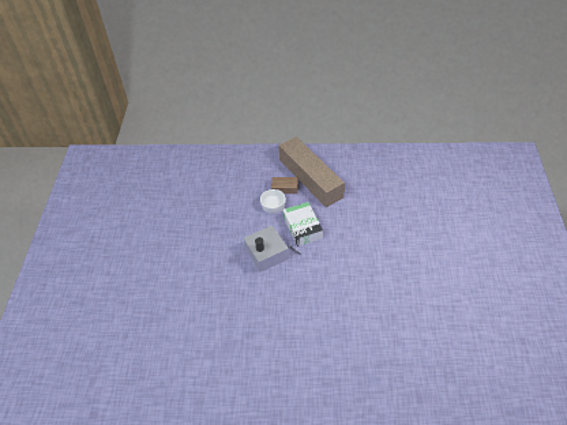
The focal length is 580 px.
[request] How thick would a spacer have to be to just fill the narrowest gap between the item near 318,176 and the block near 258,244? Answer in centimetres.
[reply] 12.6
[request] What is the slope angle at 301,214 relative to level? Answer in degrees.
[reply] 0
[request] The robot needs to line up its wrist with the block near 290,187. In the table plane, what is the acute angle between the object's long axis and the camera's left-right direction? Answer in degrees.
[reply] 3
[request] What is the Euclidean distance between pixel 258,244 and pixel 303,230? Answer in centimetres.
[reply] 10.3
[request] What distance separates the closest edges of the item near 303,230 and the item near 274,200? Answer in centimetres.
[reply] 1.5
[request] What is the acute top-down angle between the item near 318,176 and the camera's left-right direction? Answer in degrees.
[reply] 56
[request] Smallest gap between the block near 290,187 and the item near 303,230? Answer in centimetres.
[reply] 4.9
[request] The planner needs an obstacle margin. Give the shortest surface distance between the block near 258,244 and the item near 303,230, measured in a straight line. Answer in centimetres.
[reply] 2.8
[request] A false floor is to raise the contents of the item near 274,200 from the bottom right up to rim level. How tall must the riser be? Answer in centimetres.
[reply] 1.6
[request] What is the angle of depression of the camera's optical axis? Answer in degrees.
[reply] 50
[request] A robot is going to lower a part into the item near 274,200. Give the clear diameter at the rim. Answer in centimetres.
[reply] 4.8
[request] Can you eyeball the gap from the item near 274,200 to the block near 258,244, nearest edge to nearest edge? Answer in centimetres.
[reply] 5.5
